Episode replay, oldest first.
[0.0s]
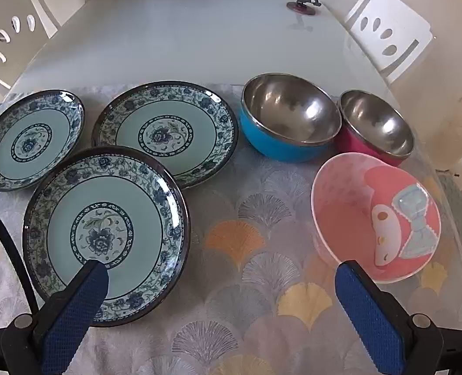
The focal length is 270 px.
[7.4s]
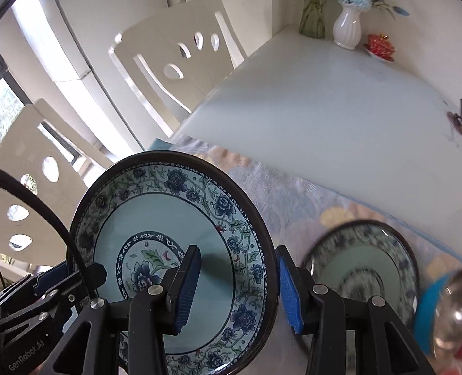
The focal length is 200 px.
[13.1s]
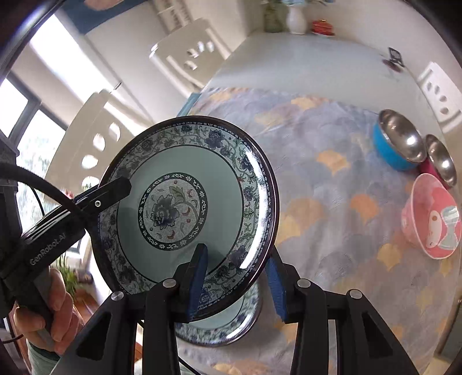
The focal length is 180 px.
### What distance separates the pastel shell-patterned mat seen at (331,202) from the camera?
23.9 cm

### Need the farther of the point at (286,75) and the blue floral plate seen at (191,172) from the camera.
the point at (286,75)

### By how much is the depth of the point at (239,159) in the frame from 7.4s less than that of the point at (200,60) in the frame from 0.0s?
16.2 cm

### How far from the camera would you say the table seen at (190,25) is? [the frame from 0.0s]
50.4 cm

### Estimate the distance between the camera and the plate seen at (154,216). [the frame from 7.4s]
13.8 cm

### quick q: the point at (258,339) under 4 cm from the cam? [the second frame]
no

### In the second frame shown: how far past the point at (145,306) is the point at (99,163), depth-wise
32.1 cm

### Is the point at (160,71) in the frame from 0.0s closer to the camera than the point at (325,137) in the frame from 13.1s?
no

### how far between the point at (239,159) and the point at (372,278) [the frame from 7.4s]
22.5 cm

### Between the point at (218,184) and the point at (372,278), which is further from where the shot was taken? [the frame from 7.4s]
the point at (372,278)

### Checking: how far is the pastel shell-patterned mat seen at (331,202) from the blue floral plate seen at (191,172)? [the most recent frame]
21.1 cm

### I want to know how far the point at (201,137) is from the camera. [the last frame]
13.8 cm

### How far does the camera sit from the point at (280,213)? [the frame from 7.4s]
22.3 cm

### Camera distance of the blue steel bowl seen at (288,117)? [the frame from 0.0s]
32.0 cm

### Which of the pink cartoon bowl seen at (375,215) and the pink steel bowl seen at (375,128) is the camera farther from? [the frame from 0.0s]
the pink steel bowl

